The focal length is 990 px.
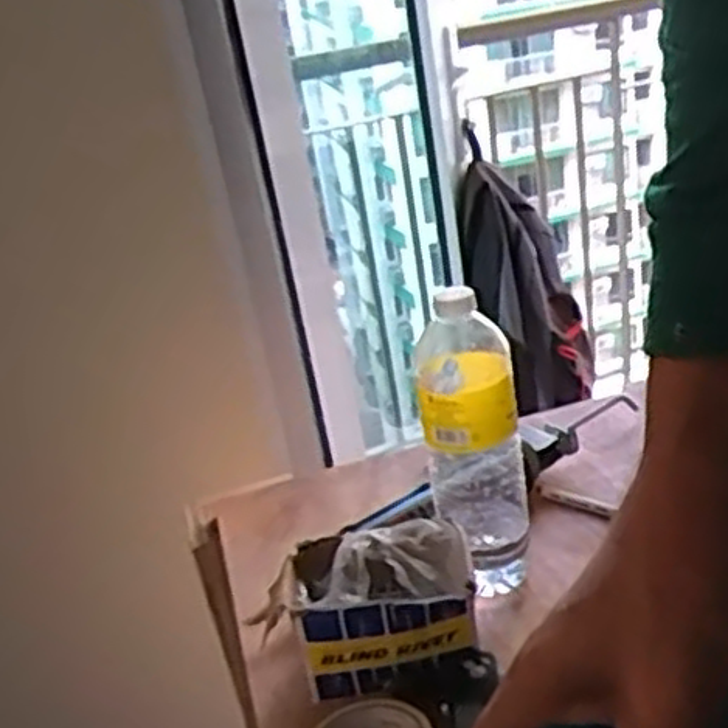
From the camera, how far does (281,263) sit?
1.303m

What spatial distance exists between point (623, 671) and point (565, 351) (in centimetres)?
146.2

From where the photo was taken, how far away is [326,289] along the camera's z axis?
1.391m

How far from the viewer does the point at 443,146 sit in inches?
66.06

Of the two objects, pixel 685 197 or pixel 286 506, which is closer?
pixel 685 197

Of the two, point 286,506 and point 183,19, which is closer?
point 286,506

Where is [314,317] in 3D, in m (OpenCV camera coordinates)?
(-0.064, -0.061, 1.373)

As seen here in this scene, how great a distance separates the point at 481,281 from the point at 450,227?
0.105 m

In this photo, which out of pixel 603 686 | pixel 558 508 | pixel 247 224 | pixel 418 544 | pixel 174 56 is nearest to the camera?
pixel 603 686

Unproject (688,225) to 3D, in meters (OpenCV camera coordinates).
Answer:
(0.111, -0.047, 0.334)

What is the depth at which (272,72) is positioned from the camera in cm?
127.7

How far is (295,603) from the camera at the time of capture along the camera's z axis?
28.52 inches

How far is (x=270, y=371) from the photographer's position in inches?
52.95

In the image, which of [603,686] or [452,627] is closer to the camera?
[603,686]

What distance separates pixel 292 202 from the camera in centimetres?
131.4

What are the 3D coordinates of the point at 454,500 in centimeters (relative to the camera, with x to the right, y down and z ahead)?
(7.7, 11.6, 83.1)

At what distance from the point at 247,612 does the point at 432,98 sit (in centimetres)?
105.6

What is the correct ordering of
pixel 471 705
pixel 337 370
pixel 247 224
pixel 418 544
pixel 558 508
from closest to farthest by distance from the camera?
pixel 471 705, pixel 418 544, pixel 558 508, pixel 247 224, pixel 337 370

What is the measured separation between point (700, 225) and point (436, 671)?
1.546 ft

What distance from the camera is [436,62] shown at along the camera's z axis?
1641mm

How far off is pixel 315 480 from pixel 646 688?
2.330 ft

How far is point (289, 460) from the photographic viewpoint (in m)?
1.367

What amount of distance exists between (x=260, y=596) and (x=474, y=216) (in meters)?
0.968
